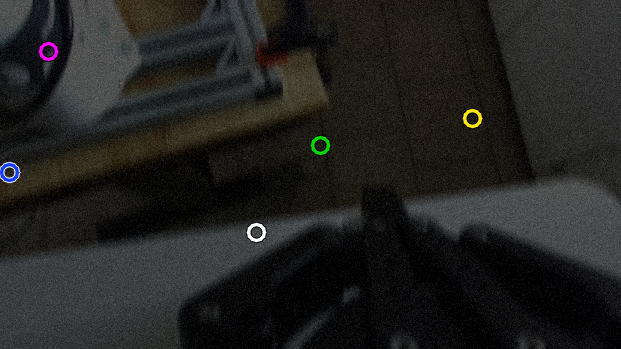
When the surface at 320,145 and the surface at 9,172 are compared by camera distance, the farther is the surface at 320,145.
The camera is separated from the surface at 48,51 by 334mm.
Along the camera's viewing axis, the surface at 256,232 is 453mm out.
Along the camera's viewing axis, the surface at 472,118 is 1382mm out.
